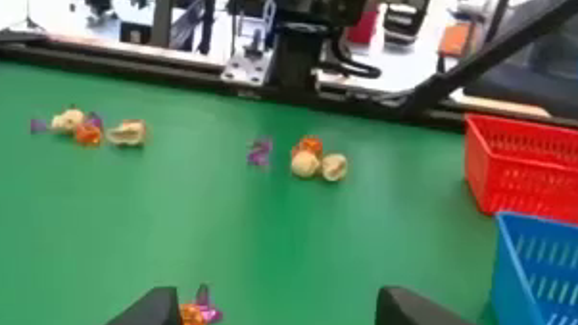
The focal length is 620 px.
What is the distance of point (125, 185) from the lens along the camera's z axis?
484 mm

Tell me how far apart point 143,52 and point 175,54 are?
42 mm

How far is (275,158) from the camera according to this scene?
58.3 centimetres

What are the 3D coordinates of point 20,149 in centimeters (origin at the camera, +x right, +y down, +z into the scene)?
(-22.9, -1.2, 51.2)

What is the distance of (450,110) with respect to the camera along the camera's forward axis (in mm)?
766

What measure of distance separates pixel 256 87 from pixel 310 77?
0.216 ft

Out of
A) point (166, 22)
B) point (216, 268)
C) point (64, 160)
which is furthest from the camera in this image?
point (166, 22)

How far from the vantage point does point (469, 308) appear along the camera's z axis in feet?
1.325

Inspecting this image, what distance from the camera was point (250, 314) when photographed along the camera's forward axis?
0.351 m

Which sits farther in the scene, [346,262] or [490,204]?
[490,204]

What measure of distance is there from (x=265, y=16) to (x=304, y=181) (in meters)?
0.268

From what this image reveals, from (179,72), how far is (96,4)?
2929 mm

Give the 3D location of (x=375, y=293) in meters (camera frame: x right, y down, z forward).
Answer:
(0.054, 0.084, 0.402)

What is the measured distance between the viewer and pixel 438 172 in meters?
0.616

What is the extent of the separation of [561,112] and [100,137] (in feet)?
1.857

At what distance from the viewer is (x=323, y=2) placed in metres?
0.552

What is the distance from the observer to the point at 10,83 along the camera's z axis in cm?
66.0

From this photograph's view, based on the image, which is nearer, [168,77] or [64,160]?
[64,160]

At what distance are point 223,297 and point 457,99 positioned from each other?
0.506 m

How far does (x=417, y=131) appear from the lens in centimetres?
71.9

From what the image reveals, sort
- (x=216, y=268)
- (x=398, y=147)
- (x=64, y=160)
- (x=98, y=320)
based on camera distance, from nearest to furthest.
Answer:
(x=98, y=320)
(x=216, y=268)
(x=64, y=160)
(x=398, y=147)

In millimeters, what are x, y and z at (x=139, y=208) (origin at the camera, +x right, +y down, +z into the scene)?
(-112, 34, 454)
